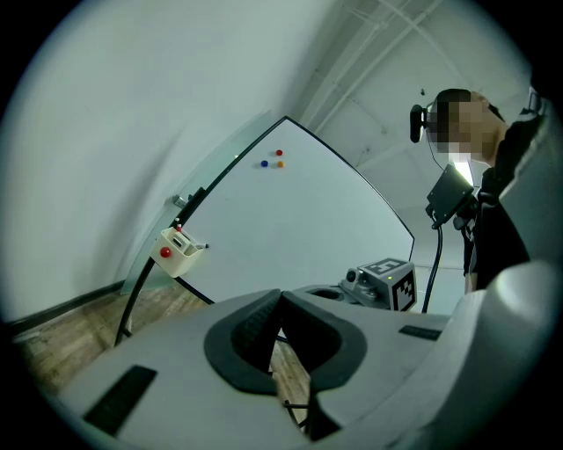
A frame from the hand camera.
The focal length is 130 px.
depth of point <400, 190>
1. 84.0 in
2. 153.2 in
1.
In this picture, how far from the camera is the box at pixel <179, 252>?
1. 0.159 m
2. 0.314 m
2.
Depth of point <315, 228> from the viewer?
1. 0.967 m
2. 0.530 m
2.
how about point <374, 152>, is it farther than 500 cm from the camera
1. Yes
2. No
2.
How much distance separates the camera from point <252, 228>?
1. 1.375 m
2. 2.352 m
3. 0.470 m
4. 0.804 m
3.
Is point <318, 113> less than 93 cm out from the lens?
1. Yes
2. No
2.
